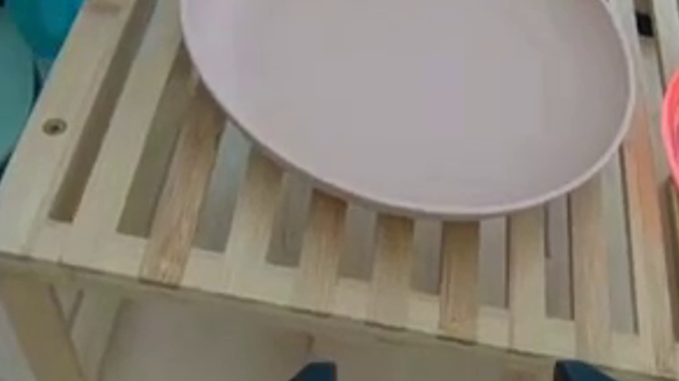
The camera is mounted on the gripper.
**Tell me the distance between the camera and pixel (268, 256). [mm] Answer in JSON.**
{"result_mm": 308}

**Relative to the camera, is pixel (242, 379) nearer than pixel (256, 135)? Answer in JSON.**
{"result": false}

**is pixel (8, 75) nearer to camera compared to pixel (338, 314)
Answer in JSON.**
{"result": false}

**Depth reading at pixel (649, 321) in mm? Answer in JSON.**
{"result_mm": 289}

**What is the distance between the camera and pixel (454, 29) in mm? Answer in JSON.**
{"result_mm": 341}

**dist pixel (454, 29) to pixel (338, 314) in mm? Answer in JSON.**
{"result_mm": 146}

**Length of the straight line joining pixel (256, 135) and pixel (242, 379) in mm? Answer in JSON.**
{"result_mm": 194}

